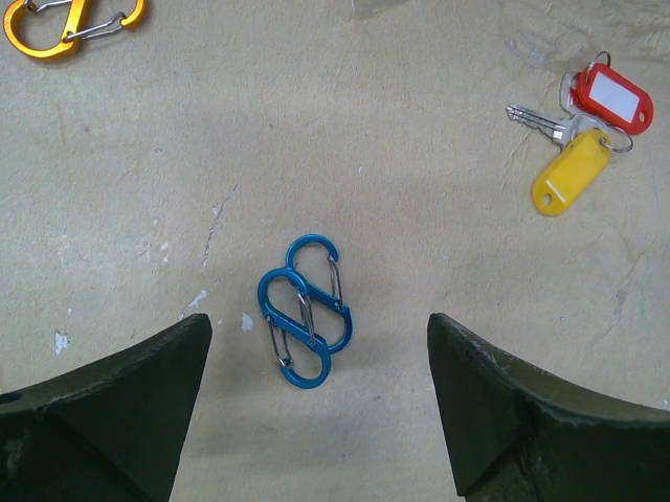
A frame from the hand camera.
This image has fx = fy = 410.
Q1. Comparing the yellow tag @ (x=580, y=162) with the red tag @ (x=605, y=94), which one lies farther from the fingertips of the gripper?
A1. the red tag

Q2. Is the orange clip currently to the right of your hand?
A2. no

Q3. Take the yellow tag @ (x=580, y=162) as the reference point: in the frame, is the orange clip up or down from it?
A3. up

